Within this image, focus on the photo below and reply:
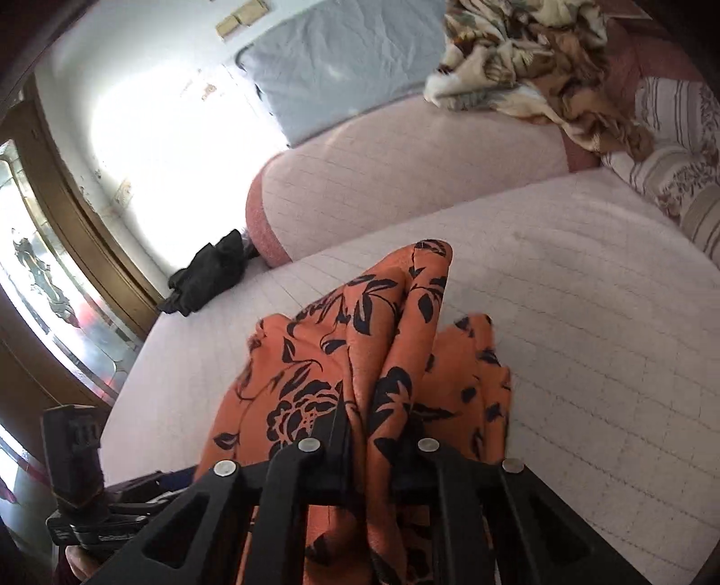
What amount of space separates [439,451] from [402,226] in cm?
42.8

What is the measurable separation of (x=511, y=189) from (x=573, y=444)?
1.437 ft

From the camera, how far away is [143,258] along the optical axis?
99.3 cm

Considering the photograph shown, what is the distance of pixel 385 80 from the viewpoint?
1.418ft

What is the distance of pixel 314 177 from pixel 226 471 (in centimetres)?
53.7

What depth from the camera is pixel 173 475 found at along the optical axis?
17.7 centimetres

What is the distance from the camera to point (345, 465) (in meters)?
0.073

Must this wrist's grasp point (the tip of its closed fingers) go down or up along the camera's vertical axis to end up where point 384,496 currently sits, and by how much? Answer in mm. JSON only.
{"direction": "down", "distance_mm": 19}

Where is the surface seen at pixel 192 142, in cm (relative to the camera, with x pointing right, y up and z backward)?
(-58.1, 58.6, -65.7)

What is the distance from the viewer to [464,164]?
411 mm

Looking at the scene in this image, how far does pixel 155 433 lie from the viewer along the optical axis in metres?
0.341

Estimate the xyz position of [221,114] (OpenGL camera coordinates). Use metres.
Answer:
(-0.445, 0.625, -0.597)

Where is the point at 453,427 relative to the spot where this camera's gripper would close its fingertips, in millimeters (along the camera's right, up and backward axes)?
(51, -28, -17)

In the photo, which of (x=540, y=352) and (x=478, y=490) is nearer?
(x=478, y=490)

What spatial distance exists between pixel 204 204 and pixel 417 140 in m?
0.805

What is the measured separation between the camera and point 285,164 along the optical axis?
0.525 meters

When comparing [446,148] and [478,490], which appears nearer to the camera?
[478,490]

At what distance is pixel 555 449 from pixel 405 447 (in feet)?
0.456

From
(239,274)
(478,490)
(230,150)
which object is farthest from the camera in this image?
(230,150)

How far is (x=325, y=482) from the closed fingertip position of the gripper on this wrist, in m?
0.064

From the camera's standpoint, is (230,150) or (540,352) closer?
(540,352)

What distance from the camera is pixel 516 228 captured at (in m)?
0.312

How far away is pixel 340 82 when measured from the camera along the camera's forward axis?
447 millimetres

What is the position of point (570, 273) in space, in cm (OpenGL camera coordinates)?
(20.9, 4.3, -22.2)

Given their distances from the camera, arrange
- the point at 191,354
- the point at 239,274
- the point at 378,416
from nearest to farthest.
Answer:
the point at 378,416
the point at 191,354
the point at 239,274

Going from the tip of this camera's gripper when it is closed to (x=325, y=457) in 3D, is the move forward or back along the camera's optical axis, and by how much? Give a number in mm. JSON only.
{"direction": "back", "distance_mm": 53}

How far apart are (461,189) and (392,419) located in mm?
467
